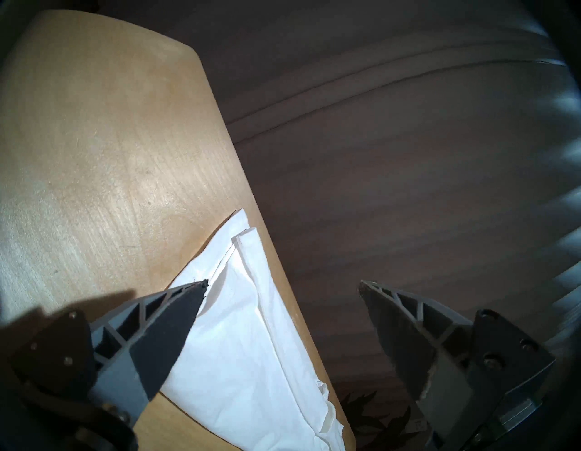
Work out which of the surface at 224,182 and the shirt near 245,361 is closer to the camera.
Options: the surface at 224,182 | the shirt near 245,361
Answer: the shirt near 245,361
Would you say the surface at 229,55 sits under 60 inches away from the camera?
Options: No | Yes
Answer: Yes
Which one's nearer, the surface at 145,213 or the surface at 424,347?
Options: the surface at 145,213 | the surface at 424,347
Answer: the surface at 424,347
nearer the camera? the surface at 190,350 or the surface at 126,333
Options: the surface at 190,350 | the surface at 126,333
Answer: the surface at 126,333
If I'm looking through this camera, how far away is the surface at 462,273?
Options: 69.7 inches | 33.8 inches | 143.9 inches | 16.4 inches
Answer: 33.8 inches
Taking depth into account, what's the distance between the shirt near 245,361 and the surface at 126,333?
Options: 8.2 inches | 4.5 inches | 2.5 inches | 1.4 inches
Answer: 8.2 inches
Next, the distance between the surface at 462,273 and the surface at 424,347.
Options: 124.5 inches | 87.1 inches | 61.0 inches | 42.7 inches
Answer: 42.7 inches
